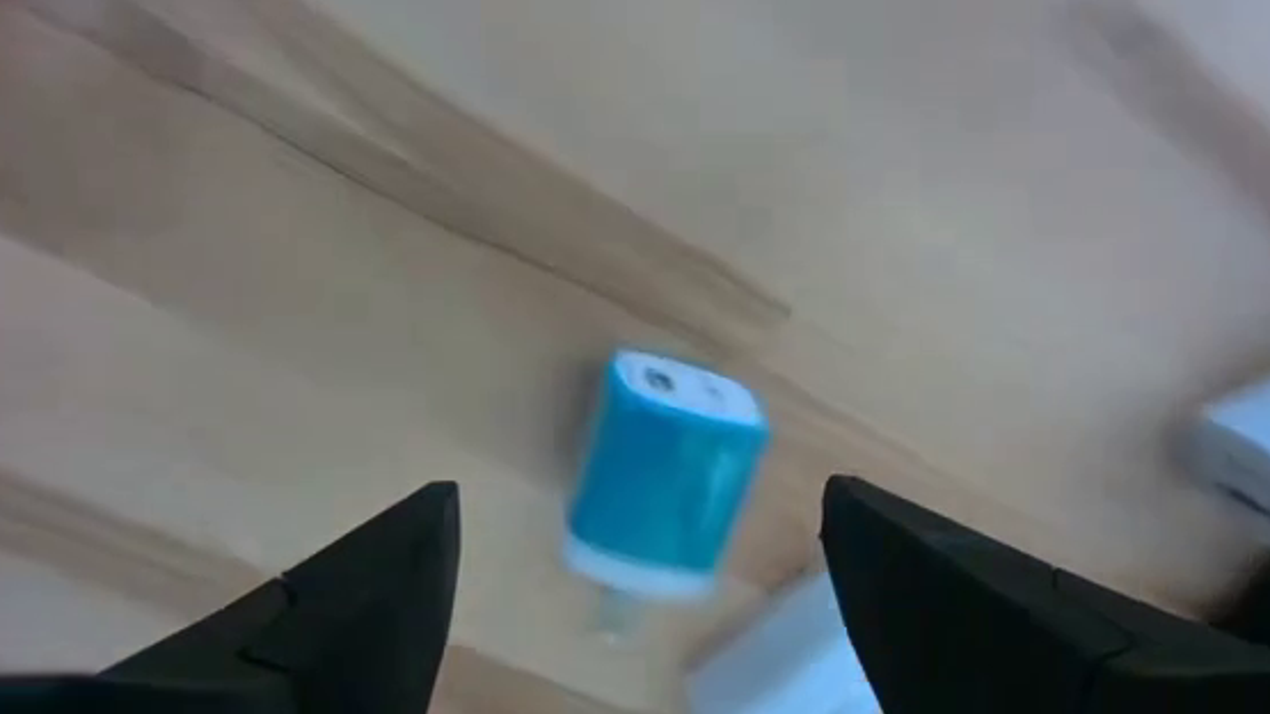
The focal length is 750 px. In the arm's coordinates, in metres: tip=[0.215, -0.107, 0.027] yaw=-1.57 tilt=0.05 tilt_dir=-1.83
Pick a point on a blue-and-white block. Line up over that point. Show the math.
Blue-and-white block: at (657, 472)
Going straight down, the gripper lands at: (639, 444)
Offset right in the picture: about 0.004 m
Offset up in the picture: about -0.005 m
Picture right, in the arm's axes = (cos(yaw), sin(yaw)) = (cos(-1.57), sin(-1.57)) = (0.001, -1.000)
Picture up, in the arm's axes = (-sin(yaw), cos(yaw)) = (1.000, 0.001)
Move = offset right * picture right + offset up * picture up = 0.004 * (0.001, -1.000) + (-0.005) * (1.000, 0.001) = (-0.005, -0.004) m
Goal = tip + move = (0.215, -0.107) + (-0.005, -0.004) = (0.210, -0.111) m
Distance to move = sqrt((-0.005)^2 + (-0.004)^2) = 0.006 m
Lined up to begin with (within 0.02 m)? 0.006 < 0.02, so yes
